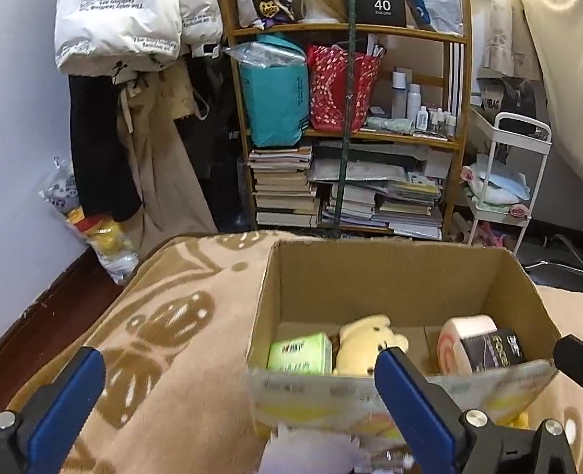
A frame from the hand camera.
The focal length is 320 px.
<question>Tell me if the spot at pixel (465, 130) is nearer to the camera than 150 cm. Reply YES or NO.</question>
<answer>YES.</answer>
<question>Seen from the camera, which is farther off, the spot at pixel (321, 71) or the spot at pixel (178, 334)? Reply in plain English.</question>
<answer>Comparing how far the spot at pixel (321, 71) and the spot at pixel (178, 334) are from the camera, the farther is the spot at pixel (321, 71).</answer>
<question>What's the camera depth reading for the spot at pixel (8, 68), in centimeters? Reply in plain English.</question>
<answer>The distance from the camera to the spot at pixel (8, 68) is 59 cm.</answer>
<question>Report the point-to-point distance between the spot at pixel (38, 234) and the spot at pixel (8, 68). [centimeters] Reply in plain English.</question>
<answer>The Euclidean distance from the spot at pixel (38, 234) to the spot at pixel (8, 68) measures 58 cm.</answer>
